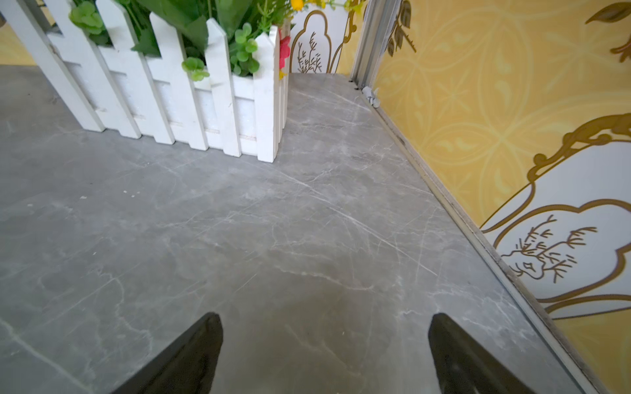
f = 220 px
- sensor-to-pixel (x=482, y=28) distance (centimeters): 28.1
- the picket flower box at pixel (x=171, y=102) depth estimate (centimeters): 22.1
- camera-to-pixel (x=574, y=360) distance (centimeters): 20.3
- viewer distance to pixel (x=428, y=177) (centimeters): 32.1
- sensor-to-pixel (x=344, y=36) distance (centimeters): 44.1
